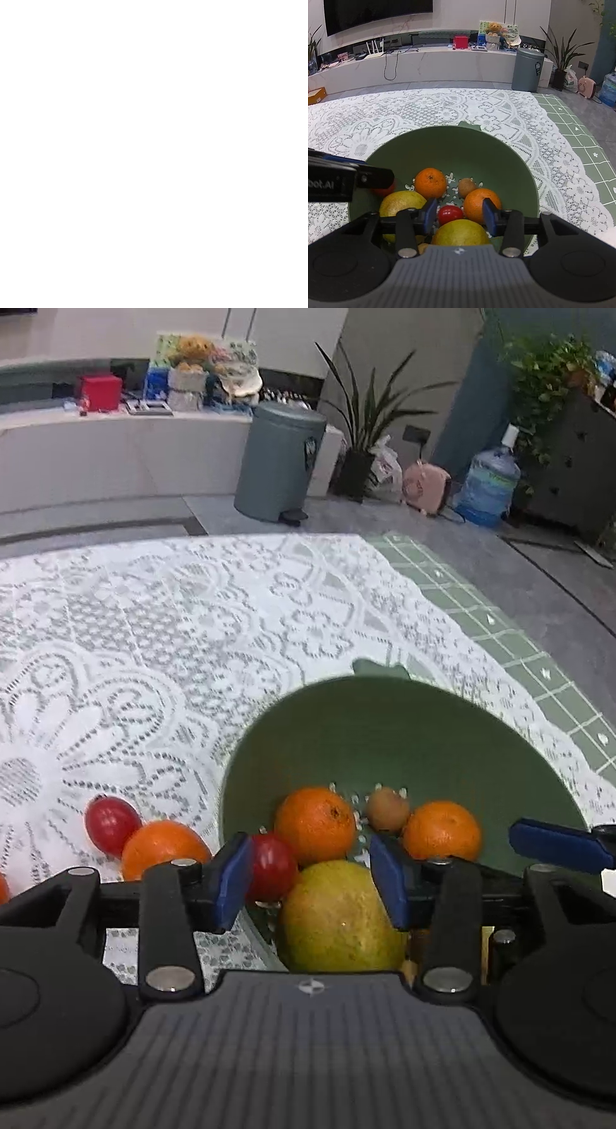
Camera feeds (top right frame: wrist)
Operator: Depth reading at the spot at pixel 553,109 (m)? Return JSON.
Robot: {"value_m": 0.47}
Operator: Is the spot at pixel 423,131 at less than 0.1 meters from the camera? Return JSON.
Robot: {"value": false}
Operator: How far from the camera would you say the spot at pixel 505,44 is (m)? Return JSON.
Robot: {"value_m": 1.53}
